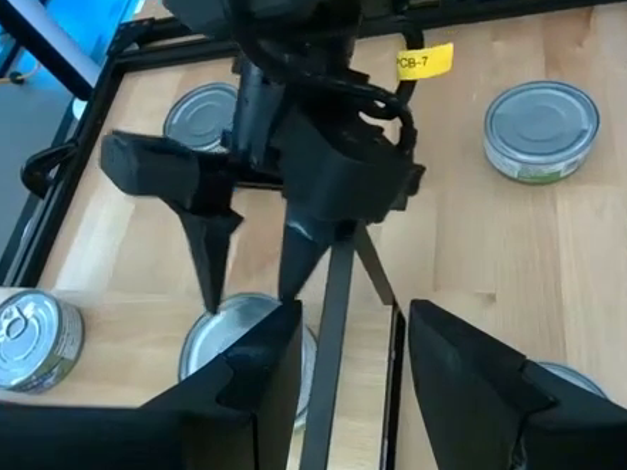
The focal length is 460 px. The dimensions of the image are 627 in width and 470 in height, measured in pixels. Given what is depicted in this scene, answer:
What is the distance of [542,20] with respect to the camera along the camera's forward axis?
1.535ft

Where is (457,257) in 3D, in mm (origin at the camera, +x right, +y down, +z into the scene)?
(118, 19, 379)

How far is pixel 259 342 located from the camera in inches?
3.17

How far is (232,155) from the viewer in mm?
245

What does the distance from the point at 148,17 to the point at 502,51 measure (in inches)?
19.37

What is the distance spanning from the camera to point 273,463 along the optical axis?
2.88 inches

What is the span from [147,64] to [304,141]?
496 millimetres

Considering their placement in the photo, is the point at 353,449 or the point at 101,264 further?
the point at 101,264

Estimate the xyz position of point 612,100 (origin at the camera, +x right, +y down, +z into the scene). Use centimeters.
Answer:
(26.1, -11.8, 40.4)

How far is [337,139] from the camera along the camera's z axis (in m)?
0.213

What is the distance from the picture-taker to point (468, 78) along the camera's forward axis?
0.462 metres

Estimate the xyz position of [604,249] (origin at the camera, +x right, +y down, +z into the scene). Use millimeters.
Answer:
(220, 11, 347)

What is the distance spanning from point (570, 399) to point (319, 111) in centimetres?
19.3

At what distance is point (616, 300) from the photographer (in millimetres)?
329

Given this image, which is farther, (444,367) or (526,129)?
(526,129)

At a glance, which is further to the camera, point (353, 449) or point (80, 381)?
point (80, 381)

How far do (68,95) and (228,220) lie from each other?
2.342 metres

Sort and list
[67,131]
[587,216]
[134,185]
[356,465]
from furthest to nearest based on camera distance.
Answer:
[67,131] > [587,216] > [356,465] > [134,185]

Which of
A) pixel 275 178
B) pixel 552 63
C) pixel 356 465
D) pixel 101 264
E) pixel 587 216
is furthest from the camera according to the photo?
pixel 101 264

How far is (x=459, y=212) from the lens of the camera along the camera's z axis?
397 millimetres

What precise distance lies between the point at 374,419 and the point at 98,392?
229 millimetres

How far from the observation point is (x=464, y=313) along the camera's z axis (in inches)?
14.05

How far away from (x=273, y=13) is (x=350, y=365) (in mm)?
229
